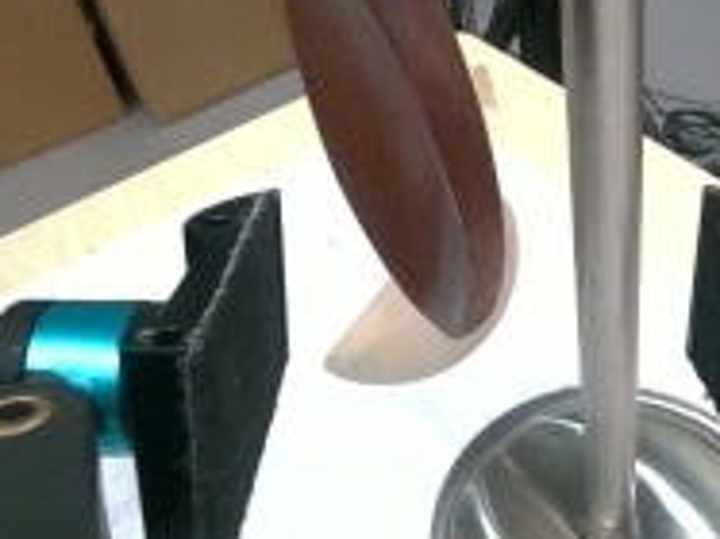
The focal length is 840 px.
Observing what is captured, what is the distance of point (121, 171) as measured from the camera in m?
1.823

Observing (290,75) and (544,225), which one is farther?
(290,75)

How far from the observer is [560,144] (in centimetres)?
55.8

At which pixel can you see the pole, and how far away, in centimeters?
[602, 148], 20.5 centimeters

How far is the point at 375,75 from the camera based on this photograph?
0.147 metres

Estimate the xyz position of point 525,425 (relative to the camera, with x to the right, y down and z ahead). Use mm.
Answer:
(76, 70, 381)

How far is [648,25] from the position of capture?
185.1cm

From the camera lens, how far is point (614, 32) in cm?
18.2

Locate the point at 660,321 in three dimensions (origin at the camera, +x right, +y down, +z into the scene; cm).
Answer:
(15.1, 2.6, 41.4)

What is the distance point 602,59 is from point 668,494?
0.707 feet

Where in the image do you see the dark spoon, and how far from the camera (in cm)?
(406, 125), 14.8 cm

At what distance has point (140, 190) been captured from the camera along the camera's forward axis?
620 millimetres

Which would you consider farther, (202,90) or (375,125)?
(202,90)

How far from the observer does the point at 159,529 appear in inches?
3.01

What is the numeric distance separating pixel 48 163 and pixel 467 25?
3.379 feet

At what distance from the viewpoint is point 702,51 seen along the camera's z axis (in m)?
1.734

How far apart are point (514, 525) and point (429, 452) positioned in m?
0.056

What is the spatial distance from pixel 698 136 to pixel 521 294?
119.0 cm

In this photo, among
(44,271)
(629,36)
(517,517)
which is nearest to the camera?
(629,36)
